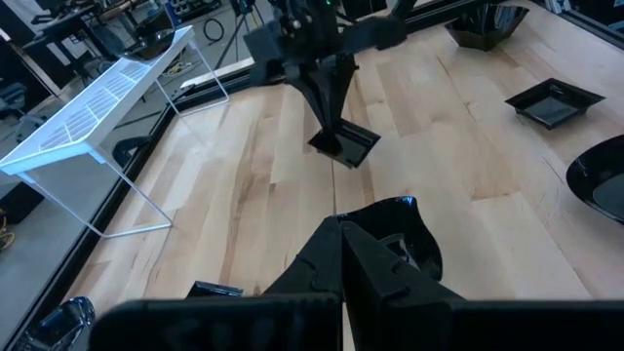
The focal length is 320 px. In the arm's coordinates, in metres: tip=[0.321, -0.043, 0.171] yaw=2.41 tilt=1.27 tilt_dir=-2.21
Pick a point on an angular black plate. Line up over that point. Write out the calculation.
Angular black plate: at (553, 101)
Spot straight below the gripper: below the picture
Error right in the picture ≈ 0.227 m
Error up in the picture ≈ 0.256 m
Picture right, in the arm's axes = (cos(yaw), sin(yaw)) = (cos(2.41), sin(2.41)) = (-0.744, 0.668)
Picture up, in the arm's axes = (-sin(yaw), cos(yaw)) = (-0.668, -0.744)
Move = error right × picture right + error up × picture up = 0.227 × (-0.744, 0.668) + 0.256 × (-0.668, -0.744) = (-0.340, -0.039) m
Goal = tip + move = (0.321, -0.043) + (-0.340, -0.039) = (-0.019, -0.082) m
Distance to move = √((-0.340)² + (-0.039)²) = 0.342 m
Lined up already (within 0.02 m)? 0.342 ≥ 0.02, so no
